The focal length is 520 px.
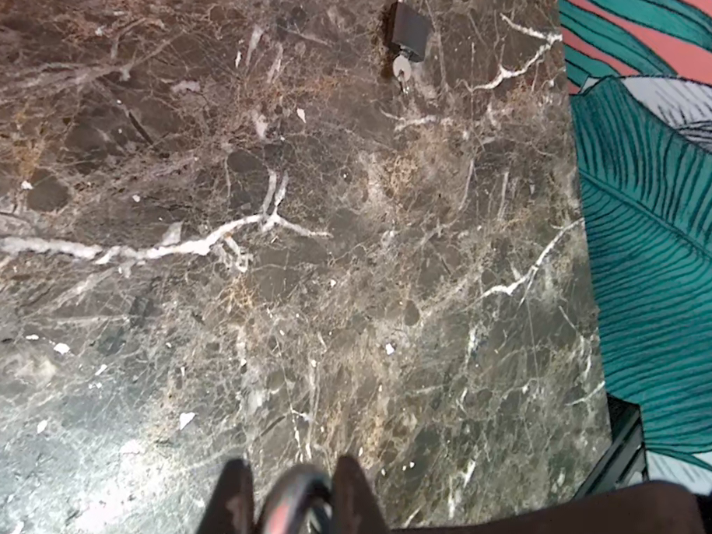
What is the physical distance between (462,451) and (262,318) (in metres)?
0.220

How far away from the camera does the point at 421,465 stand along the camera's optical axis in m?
0.396

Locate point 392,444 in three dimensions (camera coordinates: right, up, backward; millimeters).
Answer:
(21, -107, -372)

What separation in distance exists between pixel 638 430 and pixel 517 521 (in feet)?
2.085

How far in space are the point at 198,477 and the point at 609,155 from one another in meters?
0.542

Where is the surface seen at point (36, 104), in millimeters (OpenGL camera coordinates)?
(-131, 62, -195)

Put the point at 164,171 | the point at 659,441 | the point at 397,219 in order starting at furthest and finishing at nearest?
the point at 659,441
the point at 397,219
the point at 164,171

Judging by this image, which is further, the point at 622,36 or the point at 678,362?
the point at 678,362

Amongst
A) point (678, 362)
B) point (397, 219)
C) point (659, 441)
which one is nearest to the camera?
point (397, 219)

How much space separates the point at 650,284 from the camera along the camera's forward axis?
631mm

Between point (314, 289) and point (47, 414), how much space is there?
0.150 meters

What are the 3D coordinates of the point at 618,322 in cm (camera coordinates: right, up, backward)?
(30.0, -5.4, -66.7)

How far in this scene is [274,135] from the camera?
0.929 ft

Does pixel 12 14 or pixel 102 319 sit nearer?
pixel 12 14

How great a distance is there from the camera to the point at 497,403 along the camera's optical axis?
1.535ft

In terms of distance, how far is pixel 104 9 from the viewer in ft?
0.691

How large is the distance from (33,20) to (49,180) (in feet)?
0.204

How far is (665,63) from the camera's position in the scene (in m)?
0.549

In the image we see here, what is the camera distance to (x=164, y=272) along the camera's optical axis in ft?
0.798

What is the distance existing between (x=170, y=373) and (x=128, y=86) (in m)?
0.127

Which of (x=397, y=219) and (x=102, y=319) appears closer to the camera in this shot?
(x=102, y=319)

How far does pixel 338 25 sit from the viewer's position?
313mm

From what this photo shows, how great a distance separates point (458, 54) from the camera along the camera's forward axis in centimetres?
40.6
